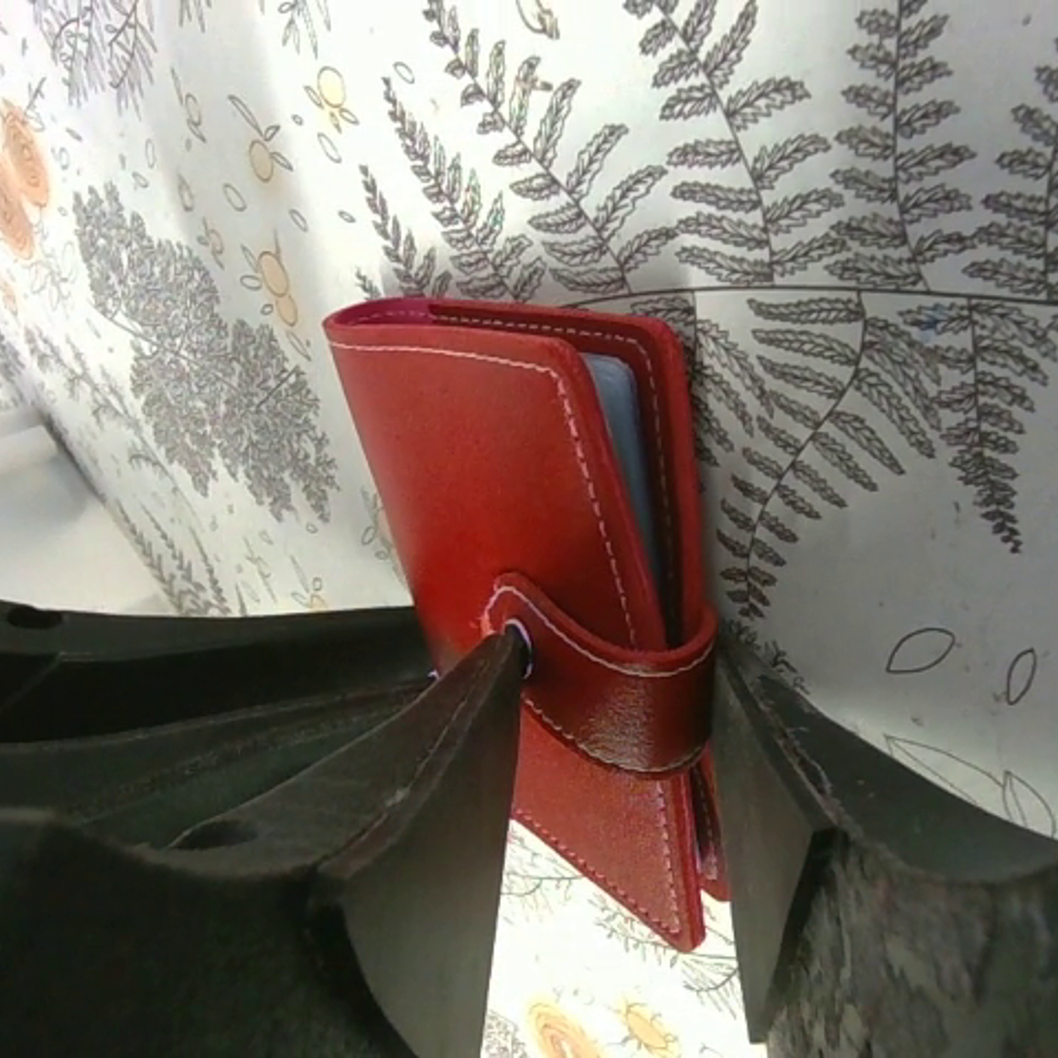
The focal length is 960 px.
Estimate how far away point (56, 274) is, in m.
0.30
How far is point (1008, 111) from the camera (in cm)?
9.1
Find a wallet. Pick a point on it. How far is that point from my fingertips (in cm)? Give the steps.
Where the fingertips would meet: at (616, 657), depth: about 14.9 cm
Wallet: at (519, 402), depth: about 12.8 cm
Ahead = object depth - fingertip depth = 12.8 - 14.9 = -2.1 cm
Right of the fingertips: about -1.3 cm
Down from the fingertips: about -3.7 cm
Straight-line distance = sqrt(ahead^2 + right^2 + down^2) = sqrt((-2.1)^2 + (-1.3)^2 + (-3.7)^2) = 4.4 cm
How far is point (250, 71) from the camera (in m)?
0.18
